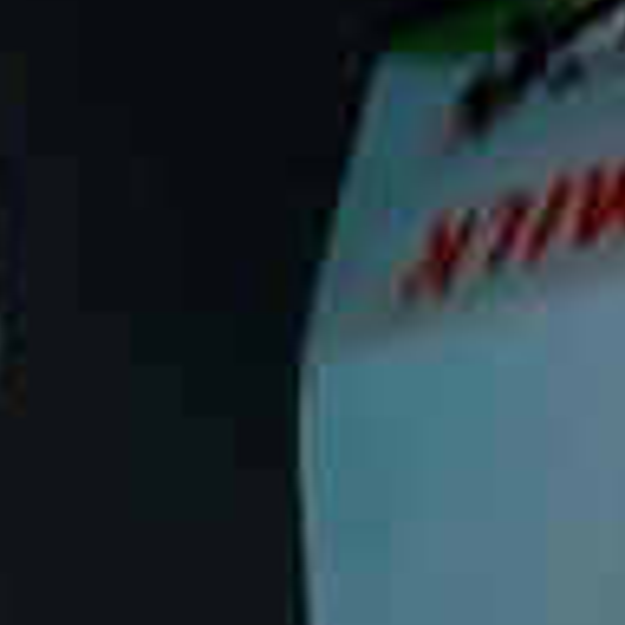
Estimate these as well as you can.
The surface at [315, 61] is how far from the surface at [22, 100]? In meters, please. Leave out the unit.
0.038
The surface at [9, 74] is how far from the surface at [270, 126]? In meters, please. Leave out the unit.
0.033
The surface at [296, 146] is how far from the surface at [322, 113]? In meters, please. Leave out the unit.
0.005
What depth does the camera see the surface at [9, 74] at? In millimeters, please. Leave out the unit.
102
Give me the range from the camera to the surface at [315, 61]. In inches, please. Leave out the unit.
4.0
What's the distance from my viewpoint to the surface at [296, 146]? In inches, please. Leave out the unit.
4.2
